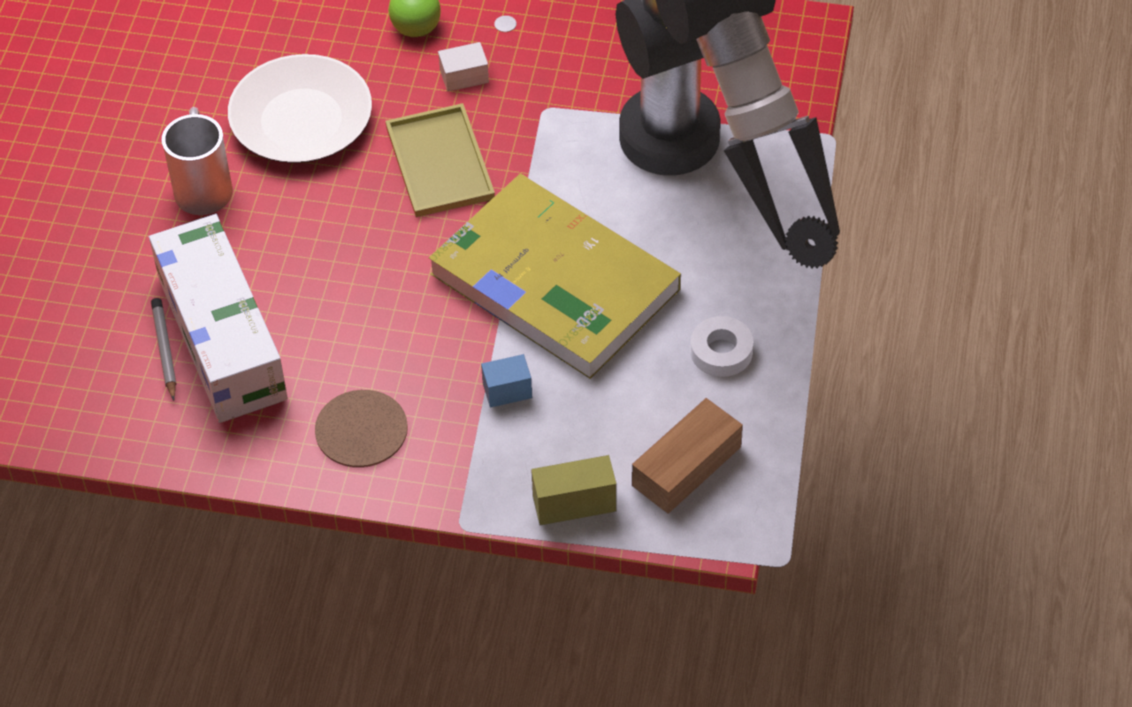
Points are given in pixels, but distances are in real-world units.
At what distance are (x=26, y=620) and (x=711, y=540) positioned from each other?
1.209 m

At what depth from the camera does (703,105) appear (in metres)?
2.880

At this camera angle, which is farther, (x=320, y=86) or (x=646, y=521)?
(x=320, y=86)

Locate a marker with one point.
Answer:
[164,345]

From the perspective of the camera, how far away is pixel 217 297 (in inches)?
105.58

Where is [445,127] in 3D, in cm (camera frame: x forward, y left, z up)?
(291.1, 13.7, 25.6)

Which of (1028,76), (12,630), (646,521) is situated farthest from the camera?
(1028,76)

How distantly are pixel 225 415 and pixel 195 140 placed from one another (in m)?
0.349

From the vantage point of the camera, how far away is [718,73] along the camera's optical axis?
2.515 m

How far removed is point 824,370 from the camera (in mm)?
3630

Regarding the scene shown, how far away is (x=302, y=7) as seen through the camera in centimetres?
303.2

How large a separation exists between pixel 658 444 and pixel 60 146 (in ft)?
2.636

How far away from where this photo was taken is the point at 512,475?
2.628m

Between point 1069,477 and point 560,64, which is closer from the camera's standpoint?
point 560,64

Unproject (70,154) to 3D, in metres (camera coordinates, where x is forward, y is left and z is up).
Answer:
(2.901, 0.560, 0.225)

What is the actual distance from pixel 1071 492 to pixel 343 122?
47.09 inches

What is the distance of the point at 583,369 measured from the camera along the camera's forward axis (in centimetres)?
269.9

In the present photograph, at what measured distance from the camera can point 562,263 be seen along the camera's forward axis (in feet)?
9.041
